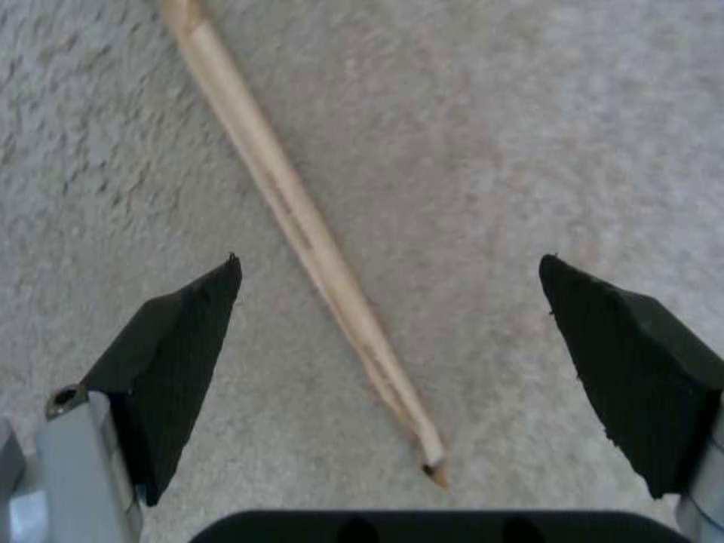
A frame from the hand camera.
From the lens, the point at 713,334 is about 8 in away.
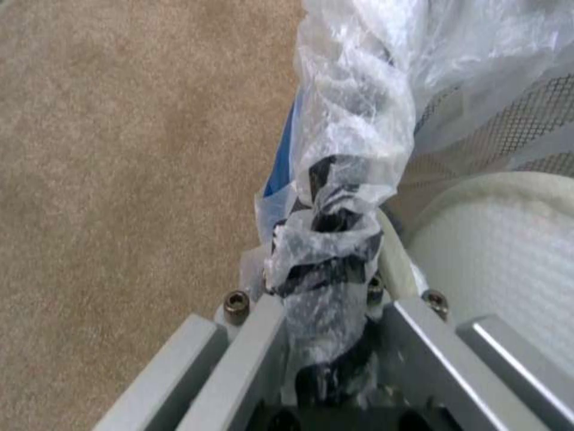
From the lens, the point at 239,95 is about 17 in away.
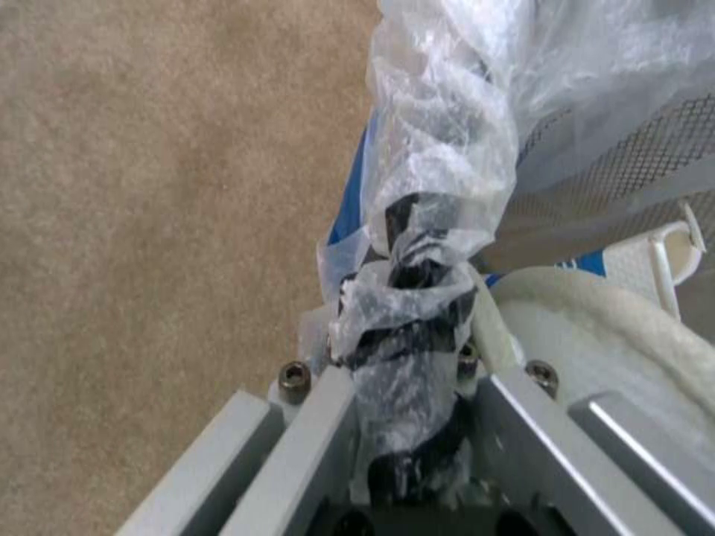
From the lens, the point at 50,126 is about 15 in away.
